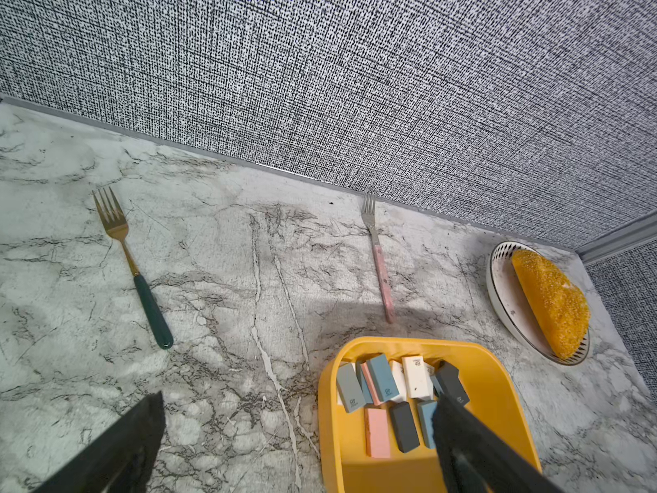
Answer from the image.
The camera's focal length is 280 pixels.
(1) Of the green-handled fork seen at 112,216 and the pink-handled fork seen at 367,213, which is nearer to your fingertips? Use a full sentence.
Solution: The jaws are nearer to one of the green-handled fork seen at 112,216 and the pink-handled fork seen at 367,213, namely the green-handled fork.
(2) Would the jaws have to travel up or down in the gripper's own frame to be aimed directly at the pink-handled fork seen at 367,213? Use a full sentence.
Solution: In the gripper's own frame, pointing straight at the pink-handled fork seen at 367,213 requires the gripper to move down.
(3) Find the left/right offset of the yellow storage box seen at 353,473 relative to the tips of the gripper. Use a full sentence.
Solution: For the fingers to line up with the yellow storage box, the hand should shift 6.4 cm to the right.
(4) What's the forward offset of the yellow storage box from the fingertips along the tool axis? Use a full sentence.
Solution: The forward offset of the yellow storage box from the gripper's fingertips along the approach axis is 9.6 cm.
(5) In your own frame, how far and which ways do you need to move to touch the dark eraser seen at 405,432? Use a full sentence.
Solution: For the tool tip to get to the dark eraser seen at 405,432, move it 12.8 cm to the right, 22.5 cm down and 12.9 cm forward.
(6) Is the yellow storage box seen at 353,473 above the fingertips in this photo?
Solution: No.
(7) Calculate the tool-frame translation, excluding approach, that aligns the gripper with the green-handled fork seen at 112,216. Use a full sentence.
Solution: In the gripper frame, pointing the fingers straight at the green-handled fork seen at 112,216 calls for a shift of 21.1 cm to the left and 2.5 cm down.
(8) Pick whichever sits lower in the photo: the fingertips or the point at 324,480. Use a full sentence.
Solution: The point at 324,480 is lower in the photo.
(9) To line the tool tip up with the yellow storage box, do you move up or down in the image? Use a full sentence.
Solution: To be aimed dead at the yellow storage box, I should move in my camera view down.
